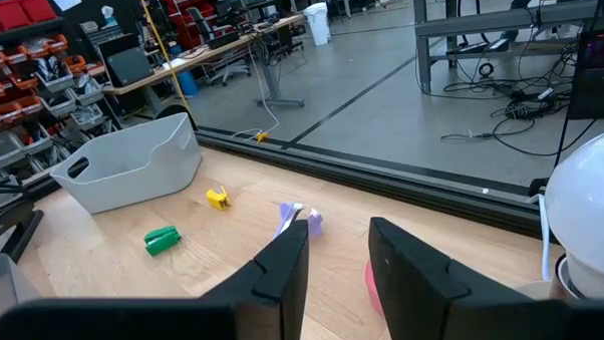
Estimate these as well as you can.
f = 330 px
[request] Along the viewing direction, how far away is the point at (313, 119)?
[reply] 2.88 metres
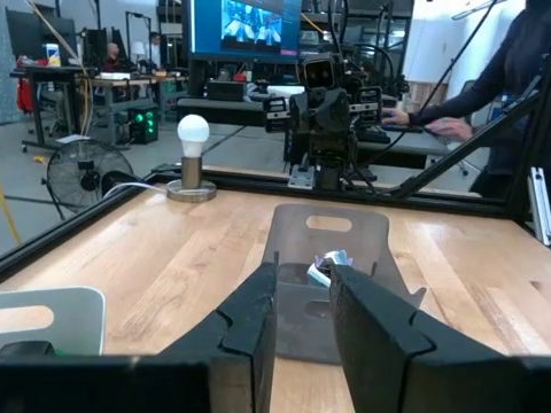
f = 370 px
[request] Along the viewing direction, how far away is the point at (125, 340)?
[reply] 0.34 metres
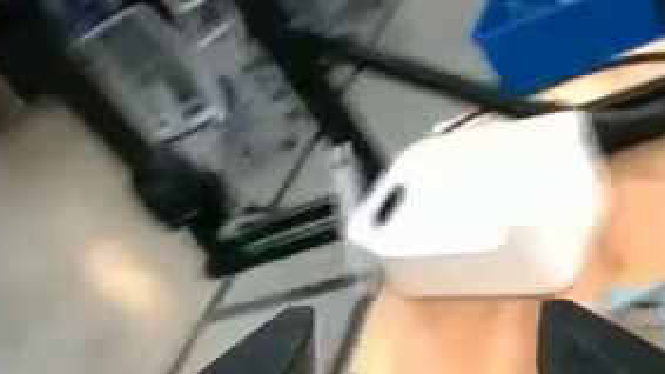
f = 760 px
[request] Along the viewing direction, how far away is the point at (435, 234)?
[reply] 0.64 metres
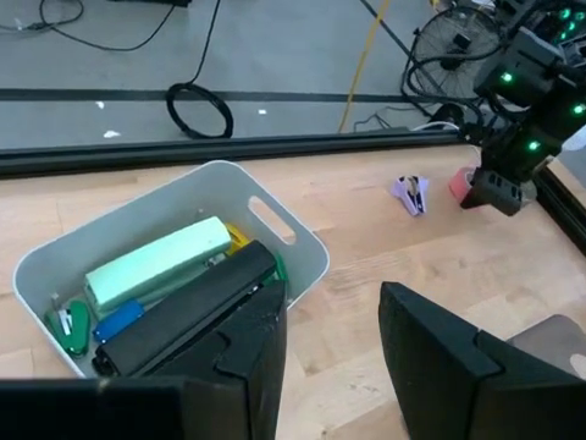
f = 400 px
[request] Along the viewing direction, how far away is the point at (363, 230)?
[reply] 0.48 metres
